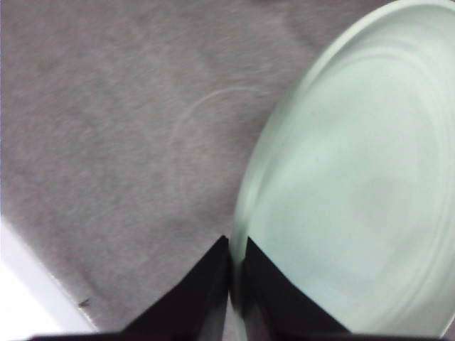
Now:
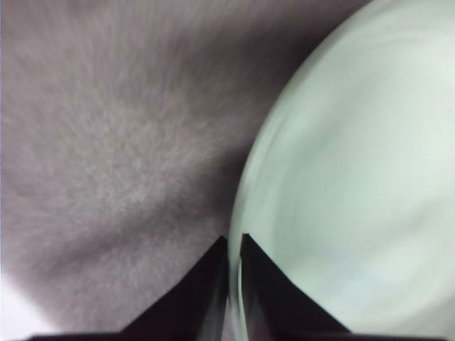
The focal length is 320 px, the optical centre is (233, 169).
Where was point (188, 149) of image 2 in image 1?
[114, 142]
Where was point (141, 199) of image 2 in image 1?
[88, 175]
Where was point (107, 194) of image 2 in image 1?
[67, 172]
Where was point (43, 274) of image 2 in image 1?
[29, 223]
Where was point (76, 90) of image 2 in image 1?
[47, 112]
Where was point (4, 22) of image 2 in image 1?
[9, 80]
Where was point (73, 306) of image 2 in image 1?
[48, 246]
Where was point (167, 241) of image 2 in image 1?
[106, 202]
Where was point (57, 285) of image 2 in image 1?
[38, 231]
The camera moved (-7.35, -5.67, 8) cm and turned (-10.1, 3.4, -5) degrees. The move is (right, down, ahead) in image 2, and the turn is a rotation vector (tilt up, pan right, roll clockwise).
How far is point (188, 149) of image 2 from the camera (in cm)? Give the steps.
In image 1: (114, 142)
Lens distortion: small
With the camera's turn undone = (114, 142) rotated by (10.1, -3.4, 5) degrees = (93, 70)
Disparity in x = 93 - 188 = -95 px
Pixels from centre = 93 - 233 = -140 px
Depth = (focal length * move right - pixels from centre * move ahead) / disparity = (320 * (-7.35) - (-140) * 8) / (-95) = (-2352 - (-1120)) / (-95) = -1232 / (-95) = 13.0 cm
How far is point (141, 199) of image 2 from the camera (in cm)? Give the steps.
In image 1: (88, 175)
Lens distortion: small
With the camera's turn undone = (88, 175) rotated by (10.1, -3.4, 5) degrees = (64, 103)
Disparity in y = 103 - 199 = -96 px
Pixels from centre = 103 - 169 = -66 px
Depth = (focal length * move down - pixels from centre * move ahead) / disparity = (320 * (-5.67) - (-66) * 8) / (-96) = (-1814.4 - (-528)) / (-96) = -1286.4 / (-96) = 13.4 cm
